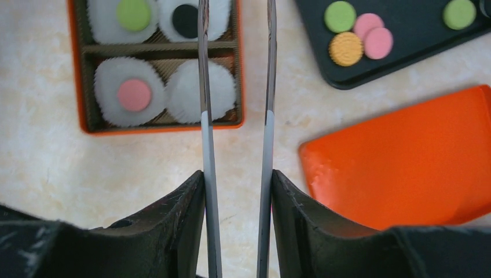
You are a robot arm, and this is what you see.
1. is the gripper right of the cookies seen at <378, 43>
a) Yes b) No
b)
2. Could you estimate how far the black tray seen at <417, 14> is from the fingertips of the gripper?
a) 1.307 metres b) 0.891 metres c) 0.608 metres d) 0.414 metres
d)
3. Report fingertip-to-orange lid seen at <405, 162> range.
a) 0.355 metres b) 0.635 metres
a)
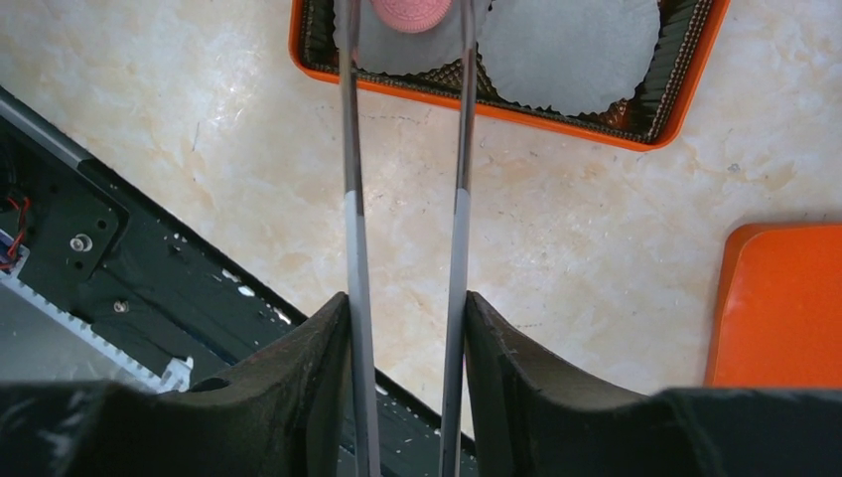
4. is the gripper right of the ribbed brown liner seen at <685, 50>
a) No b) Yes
a)
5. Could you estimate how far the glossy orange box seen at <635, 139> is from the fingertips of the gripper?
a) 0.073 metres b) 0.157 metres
b)
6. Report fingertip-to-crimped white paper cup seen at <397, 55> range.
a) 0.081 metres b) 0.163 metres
b)
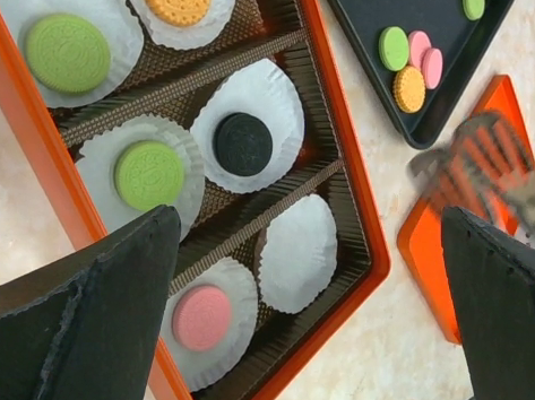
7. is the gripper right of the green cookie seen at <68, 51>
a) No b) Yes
b)
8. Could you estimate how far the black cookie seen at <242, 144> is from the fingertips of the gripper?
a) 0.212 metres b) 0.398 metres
a)
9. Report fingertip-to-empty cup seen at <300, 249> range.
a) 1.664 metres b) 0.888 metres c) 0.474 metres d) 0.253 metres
d)
